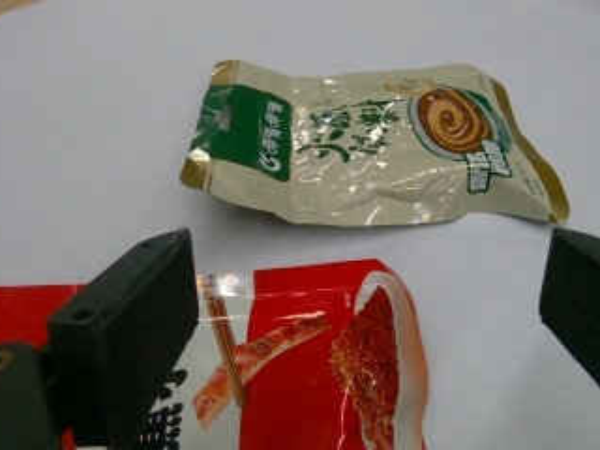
### Is the point at (353,27) farther from the camera than the red pack located at (321,374), or is it the other way around?
point at (353,27)

### Report the depth value at the point at (599,29). In cm, please. Number only.
28.9

### Checking: how far is the point at (599,29) from the red pack located at (321,374)? In cm, please. Number only.
33.1

